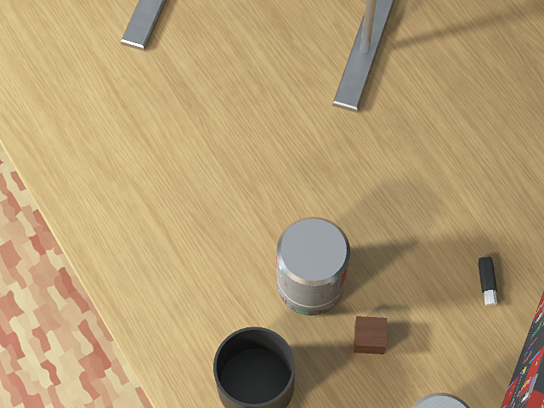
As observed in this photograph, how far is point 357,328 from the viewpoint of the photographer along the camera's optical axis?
1.131m

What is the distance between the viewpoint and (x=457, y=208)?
1214 mm

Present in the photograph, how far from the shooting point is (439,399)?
100.9 cm

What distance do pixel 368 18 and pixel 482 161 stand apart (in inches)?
8.25

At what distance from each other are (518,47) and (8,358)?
103.9cm

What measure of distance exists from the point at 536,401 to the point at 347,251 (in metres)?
0.245

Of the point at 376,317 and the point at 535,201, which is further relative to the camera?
the point at 535,201

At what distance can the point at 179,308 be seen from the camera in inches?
46.15

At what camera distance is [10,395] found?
1830mm

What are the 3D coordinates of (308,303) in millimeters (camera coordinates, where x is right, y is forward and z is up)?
(38, 1125, -104)

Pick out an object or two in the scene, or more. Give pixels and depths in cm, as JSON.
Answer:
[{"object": "can", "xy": [312, 265], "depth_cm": 107.3}]

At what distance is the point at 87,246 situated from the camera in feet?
3.939

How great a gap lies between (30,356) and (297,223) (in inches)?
36.07

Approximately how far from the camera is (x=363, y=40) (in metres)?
1.256

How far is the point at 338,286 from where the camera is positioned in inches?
43.47

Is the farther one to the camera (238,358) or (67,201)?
(67,201)

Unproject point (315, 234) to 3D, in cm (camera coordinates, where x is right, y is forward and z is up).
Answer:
(4.4, 108.6, -3.0)
